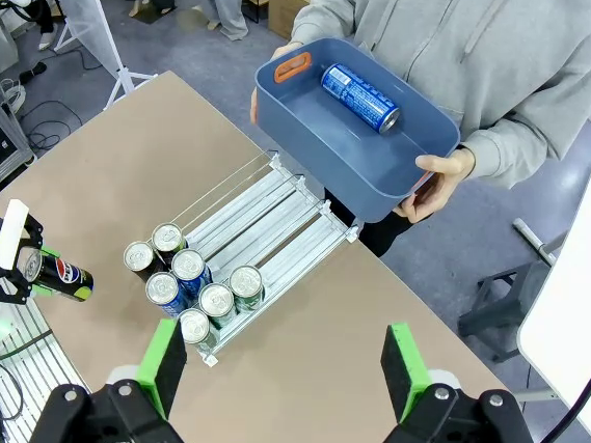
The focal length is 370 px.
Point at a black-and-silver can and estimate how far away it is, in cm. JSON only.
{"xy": [217, 300], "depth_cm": 54.5}
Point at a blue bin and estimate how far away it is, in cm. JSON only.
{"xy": [380, 164], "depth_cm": 57.3}
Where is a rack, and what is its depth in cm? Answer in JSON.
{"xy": [261, 219], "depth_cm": 74.9}
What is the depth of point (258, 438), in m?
0.584
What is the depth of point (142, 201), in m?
0.766
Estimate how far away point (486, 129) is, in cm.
55.2
